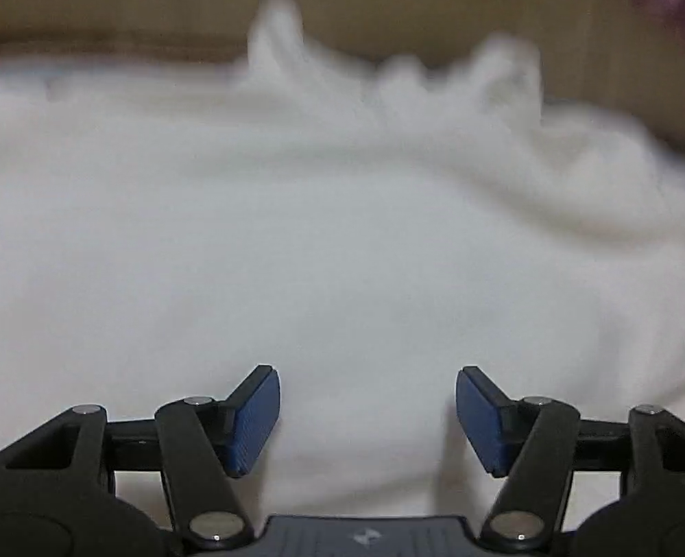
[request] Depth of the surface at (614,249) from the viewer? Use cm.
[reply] 26.4 cm or so.
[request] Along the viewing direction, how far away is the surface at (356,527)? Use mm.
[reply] That's 63 mm.
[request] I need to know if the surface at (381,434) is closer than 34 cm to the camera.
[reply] yes
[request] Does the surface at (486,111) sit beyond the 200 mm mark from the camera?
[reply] yes
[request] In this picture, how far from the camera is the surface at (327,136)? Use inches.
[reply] Its depth is about 10.7 in.
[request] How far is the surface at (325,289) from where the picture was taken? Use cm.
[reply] I'd say 19.6 cm.
